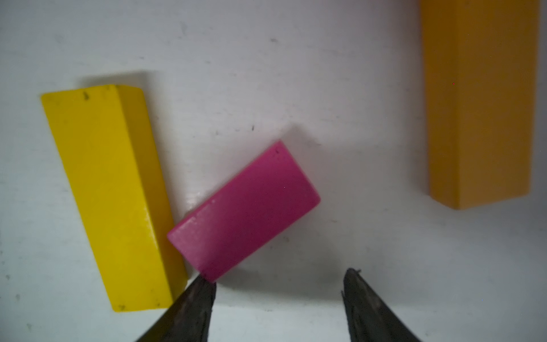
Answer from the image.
depth to the magenta block (meters): 0.076
wrist-cam gripper alignment to the magenta block (meters): 0.006 left / 0.046 up
